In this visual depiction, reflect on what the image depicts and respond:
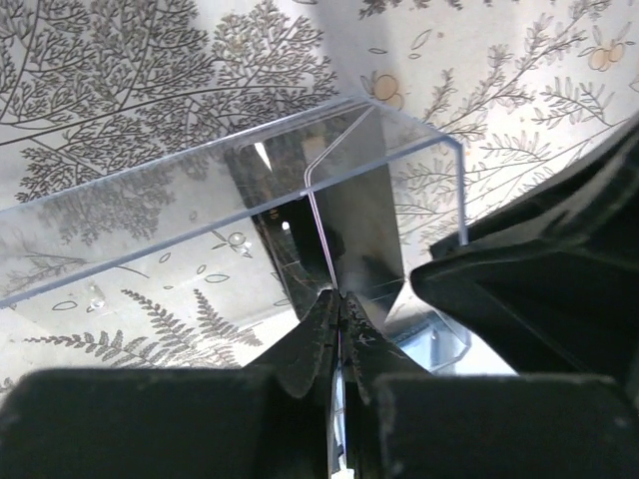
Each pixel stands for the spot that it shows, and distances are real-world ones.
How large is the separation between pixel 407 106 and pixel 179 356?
154 mm

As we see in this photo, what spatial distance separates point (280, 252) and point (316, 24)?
91 mm

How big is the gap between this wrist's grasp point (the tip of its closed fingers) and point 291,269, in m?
0.05

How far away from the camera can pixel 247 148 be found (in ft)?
0.54

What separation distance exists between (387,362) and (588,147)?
0.637ft

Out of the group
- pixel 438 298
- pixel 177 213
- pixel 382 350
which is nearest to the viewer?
pixel 382 350

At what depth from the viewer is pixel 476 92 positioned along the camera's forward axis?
0.18m

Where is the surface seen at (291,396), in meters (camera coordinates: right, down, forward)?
(-0.003, 0.015, 0.042)

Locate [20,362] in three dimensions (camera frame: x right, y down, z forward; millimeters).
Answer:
(-125, 52, 185)

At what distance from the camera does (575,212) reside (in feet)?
0.28

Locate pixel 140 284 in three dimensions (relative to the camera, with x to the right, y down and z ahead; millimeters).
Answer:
(-74, 19, 182)

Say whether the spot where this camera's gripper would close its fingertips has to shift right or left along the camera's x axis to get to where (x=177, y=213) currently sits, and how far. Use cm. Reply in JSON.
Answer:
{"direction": "left", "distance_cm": 6.2}

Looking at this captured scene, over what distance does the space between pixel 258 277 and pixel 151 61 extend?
0.317ft

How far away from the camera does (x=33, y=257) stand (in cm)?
16.4

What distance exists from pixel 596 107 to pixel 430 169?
0.297 feet

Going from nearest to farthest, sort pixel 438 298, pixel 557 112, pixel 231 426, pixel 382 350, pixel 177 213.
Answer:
pixel 231 426 < pixel 382 350 < pixel 438 298 < pixel 177 213 < pixel 557 112

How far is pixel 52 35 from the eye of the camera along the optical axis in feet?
0.44

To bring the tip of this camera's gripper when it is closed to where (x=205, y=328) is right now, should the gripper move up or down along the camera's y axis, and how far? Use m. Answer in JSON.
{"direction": "down", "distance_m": 0.021}

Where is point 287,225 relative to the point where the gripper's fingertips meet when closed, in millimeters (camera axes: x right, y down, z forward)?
(-20, -26, 28)

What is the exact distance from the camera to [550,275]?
0.10 m

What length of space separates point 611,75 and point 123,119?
21.2cm

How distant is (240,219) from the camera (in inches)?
6.61

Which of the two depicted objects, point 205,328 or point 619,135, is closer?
point 619,135

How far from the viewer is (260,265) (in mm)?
194

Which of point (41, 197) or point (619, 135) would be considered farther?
point (41, 197)

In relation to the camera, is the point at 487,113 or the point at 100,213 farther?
the point at 487,113

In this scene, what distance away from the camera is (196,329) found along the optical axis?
0.20 metres
